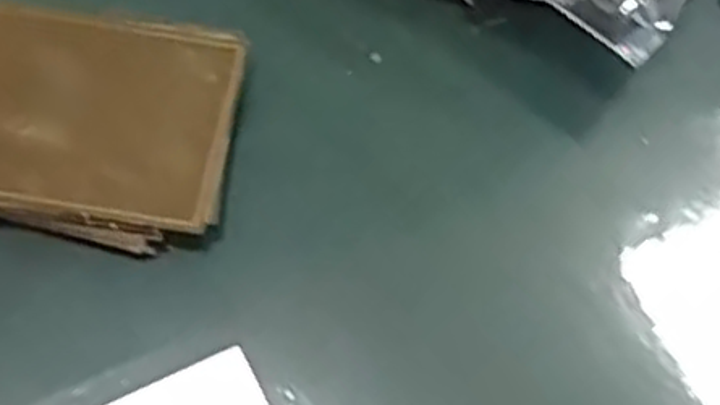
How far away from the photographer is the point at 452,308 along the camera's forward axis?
36.6 cm

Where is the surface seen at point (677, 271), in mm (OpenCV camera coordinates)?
(118, 26, 376)

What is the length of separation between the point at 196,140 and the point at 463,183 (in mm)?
98

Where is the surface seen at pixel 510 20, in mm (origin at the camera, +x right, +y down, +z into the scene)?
(60, -72, 408)

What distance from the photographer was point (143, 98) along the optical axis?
0.37 meters

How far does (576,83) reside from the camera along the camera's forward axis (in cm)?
39.2

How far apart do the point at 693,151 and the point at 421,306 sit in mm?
121

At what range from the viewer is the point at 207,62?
377 mm

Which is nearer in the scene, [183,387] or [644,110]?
[183,387]

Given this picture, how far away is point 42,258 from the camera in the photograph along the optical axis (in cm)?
35.8

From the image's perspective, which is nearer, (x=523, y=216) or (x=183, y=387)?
(x=183, y=387)

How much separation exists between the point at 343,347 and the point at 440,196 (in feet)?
0.22

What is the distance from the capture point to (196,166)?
0.36m

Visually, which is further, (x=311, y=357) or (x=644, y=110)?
(x=644, y=110)

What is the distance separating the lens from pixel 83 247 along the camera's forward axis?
0.36 metres

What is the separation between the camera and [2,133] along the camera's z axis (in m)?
0.36

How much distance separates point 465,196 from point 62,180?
142mm

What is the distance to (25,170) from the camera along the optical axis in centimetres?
35.7

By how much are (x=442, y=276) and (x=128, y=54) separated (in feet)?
0.45

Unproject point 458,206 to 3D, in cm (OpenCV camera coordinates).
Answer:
(3.6, 0.2, 37.4)

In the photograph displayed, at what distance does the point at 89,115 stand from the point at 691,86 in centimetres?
22.5
